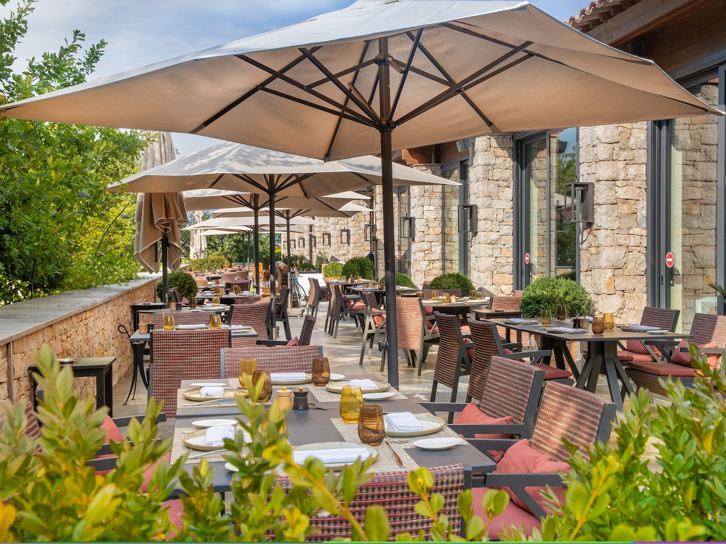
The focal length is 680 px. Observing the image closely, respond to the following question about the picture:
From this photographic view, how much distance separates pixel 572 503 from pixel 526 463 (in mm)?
1676

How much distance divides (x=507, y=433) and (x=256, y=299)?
6912mm

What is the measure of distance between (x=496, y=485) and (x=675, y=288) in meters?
6.17

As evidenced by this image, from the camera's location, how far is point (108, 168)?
383 inches

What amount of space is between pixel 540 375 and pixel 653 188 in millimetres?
5639

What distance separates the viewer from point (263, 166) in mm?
6014

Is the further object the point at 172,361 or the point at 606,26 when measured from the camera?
the point at 606,26

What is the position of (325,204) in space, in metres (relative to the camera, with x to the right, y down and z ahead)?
(-0.60, -1.09, 10.85)

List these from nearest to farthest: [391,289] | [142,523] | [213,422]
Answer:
1. [142,523]
2. [213,422]
3. [391,289]

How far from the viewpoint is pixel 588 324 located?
18.8 feet

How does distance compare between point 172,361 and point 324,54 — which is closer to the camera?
point 324,54

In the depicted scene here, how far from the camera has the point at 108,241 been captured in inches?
433

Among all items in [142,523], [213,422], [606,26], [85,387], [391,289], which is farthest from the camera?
[606,26]

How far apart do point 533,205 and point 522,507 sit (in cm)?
899

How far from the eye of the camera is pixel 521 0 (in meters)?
2.54

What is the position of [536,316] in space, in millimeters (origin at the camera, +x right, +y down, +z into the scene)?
(1710, 441, 6652)

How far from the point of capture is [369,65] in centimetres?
390

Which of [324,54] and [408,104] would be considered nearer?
[324,54]

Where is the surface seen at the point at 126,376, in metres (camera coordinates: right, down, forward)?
(-2.60, 1.14, 7.43)

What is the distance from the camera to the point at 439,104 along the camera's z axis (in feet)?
14.6

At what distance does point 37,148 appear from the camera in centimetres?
564

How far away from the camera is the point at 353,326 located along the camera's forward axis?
40.9ft

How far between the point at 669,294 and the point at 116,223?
28.9ft
